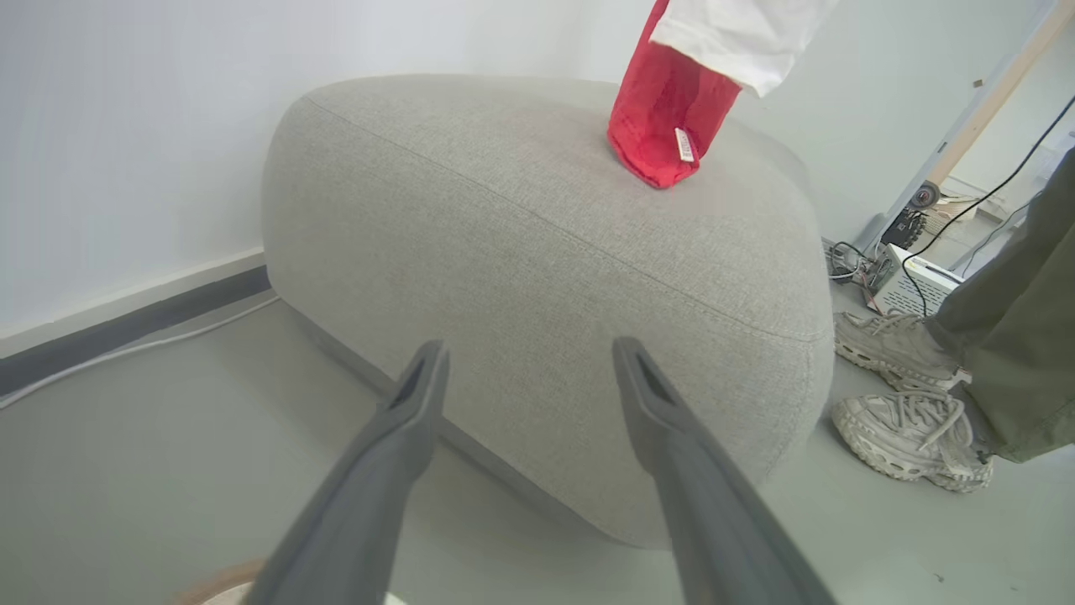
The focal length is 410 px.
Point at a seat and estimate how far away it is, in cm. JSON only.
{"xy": [547, 253], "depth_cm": 29.7}
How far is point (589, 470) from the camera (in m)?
0.334
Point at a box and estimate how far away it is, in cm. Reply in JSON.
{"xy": [911, 281], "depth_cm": 113.8}
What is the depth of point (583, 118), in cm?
43.0
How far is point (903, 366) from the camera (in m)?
0.884
